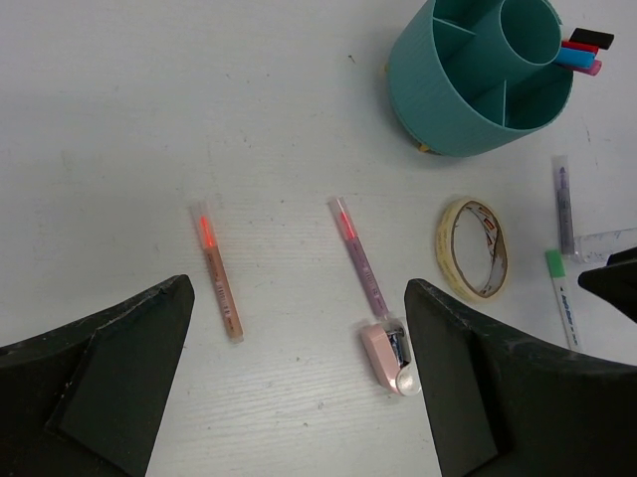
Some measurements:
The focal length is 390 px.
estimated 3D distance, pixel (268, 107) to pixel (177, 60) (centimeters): 8.6
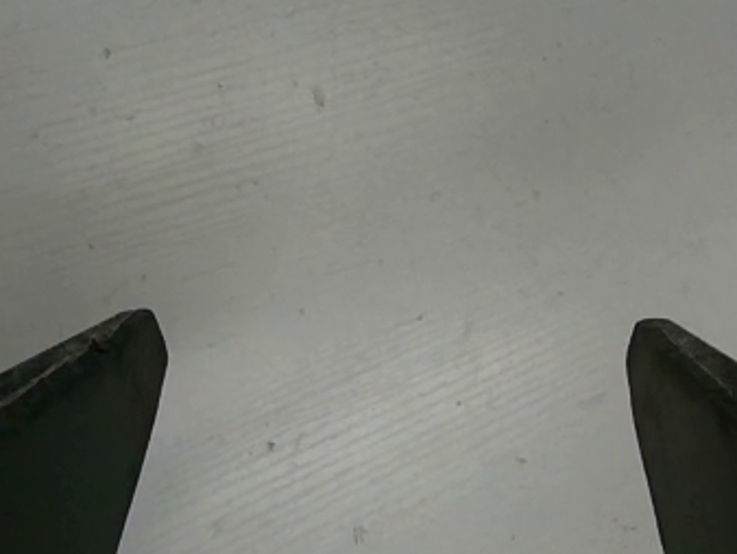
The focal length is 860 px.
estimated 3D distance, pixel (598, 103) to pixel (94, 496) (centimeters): 25.8
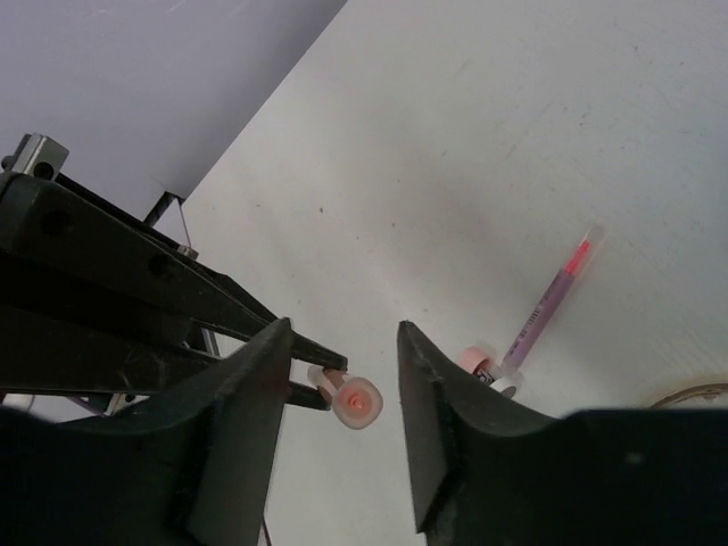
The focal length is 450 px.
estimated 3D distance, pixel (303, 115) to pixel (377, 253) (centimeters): 25.4
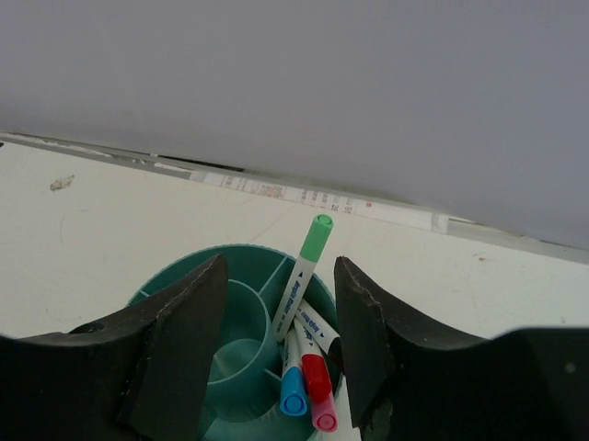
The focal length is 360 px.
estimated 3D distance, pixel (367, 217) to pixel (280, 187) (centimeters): 11.6
